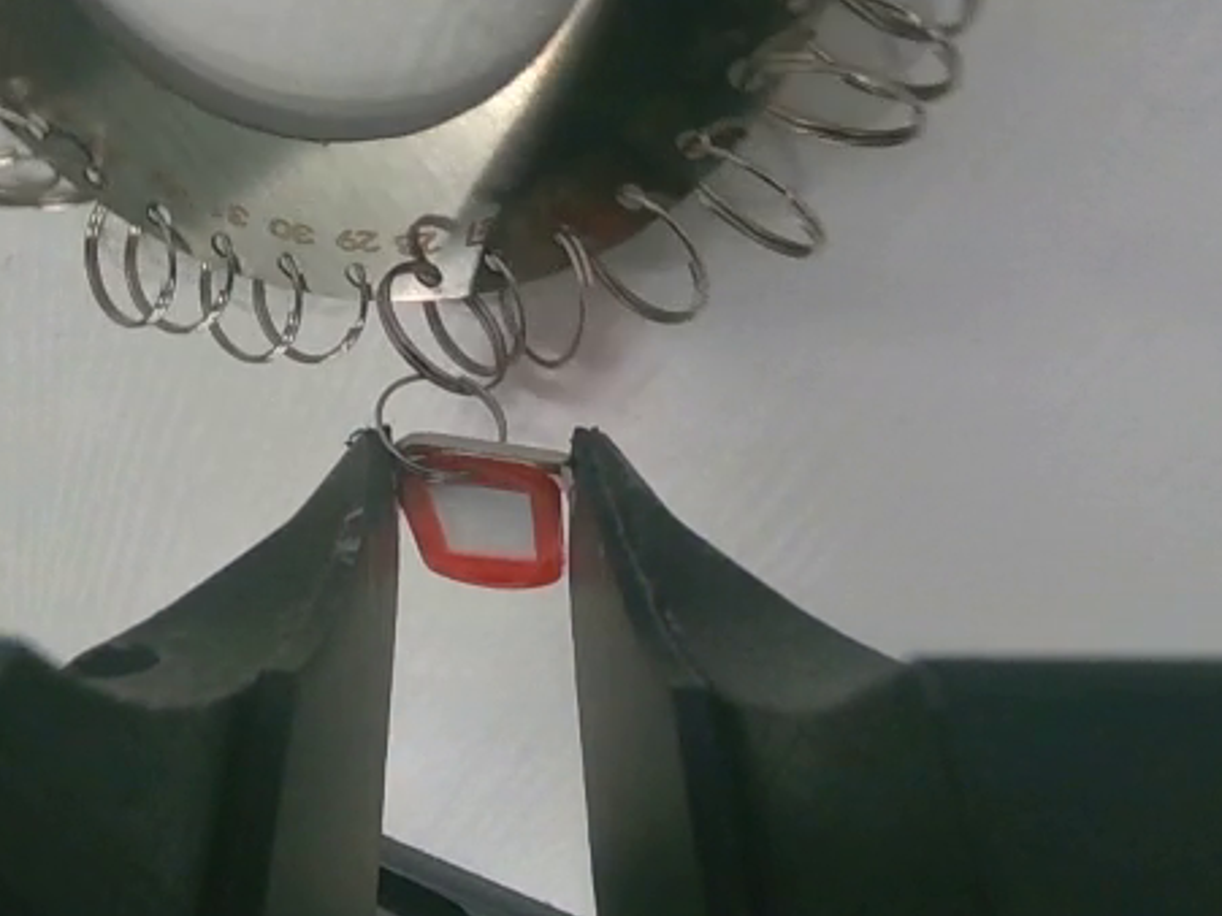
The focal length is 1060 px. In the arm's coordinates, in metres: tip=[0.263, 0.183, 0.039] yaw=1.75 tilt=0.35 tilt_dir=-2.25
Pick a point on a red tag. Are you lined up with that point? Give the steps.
Red tag: pixel (483, 472)
Spot straight below the gripper: (486, 450)
Gap right in the picture ≈ 0.002 m
Gap up in the picture ≈ 0.006 m, ignoring height (the point only appears below the landing spot because of the viewpoint)
Picture right, in the arm's axes = (cos(yaw), sin(yaw)) = (cos(1.75), sin(1.75)) = (-0.178, 0.984)
Picture up, in the arm's axes = (-sin(yaw), cos(yaw)) = (-0.984, -0.178)
Move = gap right · picture right + gap up · picture up = 0.002 · (-0.178, 0.984) + 0.006 · (-0.984, -0.178) = (-0.006, 0.001) m
New position = tip + move = (0.263, 0.183) + (-0.006, 0.001) = (0.257, 0.184) m
Length of the move = √((-0.006)² + 0.001²) = 0.006 m
Lined up (within 0.02 m)? 0.006 < 0.02, so yes
